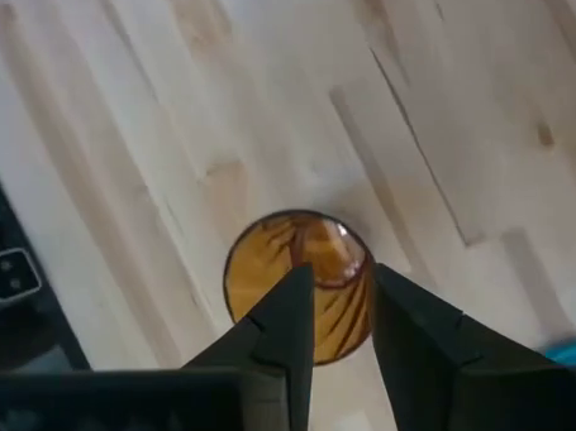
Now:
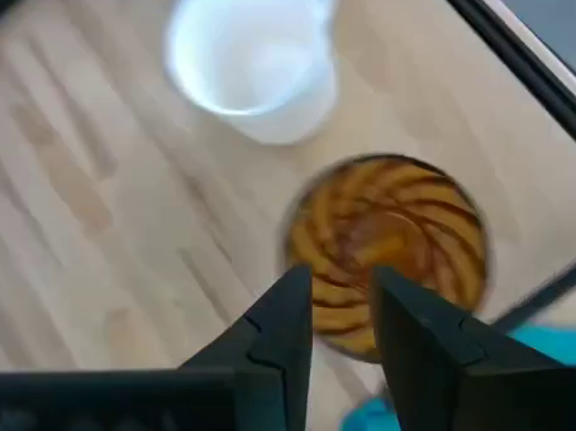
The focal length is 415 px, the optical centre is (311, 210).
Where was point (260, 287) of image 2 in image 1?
[445, 162]
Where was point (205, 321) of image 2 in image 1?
[353, 195]
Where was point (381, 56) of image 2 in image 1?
out of view
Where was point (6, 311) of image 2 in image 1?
[72, 135]
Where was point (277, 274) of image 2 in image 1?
[477, 148]
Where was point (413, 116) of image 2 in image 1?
out of view
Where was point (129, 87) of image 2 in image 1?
out of view
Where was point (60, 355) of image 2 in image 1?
[141, 205]
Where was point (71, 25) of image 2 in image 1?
out of view
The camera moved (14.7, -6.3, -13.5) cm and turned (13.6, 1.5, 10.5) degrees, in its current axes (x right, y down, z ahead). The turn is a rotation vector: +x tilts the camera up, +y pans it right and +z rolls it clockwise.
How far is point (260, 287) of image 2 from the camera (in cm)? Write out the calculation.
In image 1: (445, 162)
Lens distortion: small
With the camera's turn undone = (445, 162) rotated by (-13.6, -1.5, -10.5) degrees = (431, 238)
Disparity in x = 431 - 260 = 171 px
Pixels from centre = 431 - 311 = 120 px
Depth = (focal length * move right - pixels from centre * move ahead) / disparity = (415 * 14.7 - 120 * (-13.5)) / 171 = (6100.5 - (-1620)) / 171 = 7720.5 / 171 = 45.1 cm
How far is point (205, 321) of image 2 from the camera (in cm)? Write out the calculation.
In image 1: (353, 195)
Lens distortion: small
With the camera's turn undone = (353, 195) rotated by (-13.6, -1.5, -10.5) degrees = (348, 287)
Disparity in x = 348 - 205 = 143 px
Pixels from centre = 348 - 311 = 37 px
Depth = (focal length * move right - pixels from centre * move ahead) / disparity = (415 * 14.7 - 37 * (-13.5)) / 143 = (6100.5 - (-499.5)) / 143 = 6600 / 143 = 46.2 cm
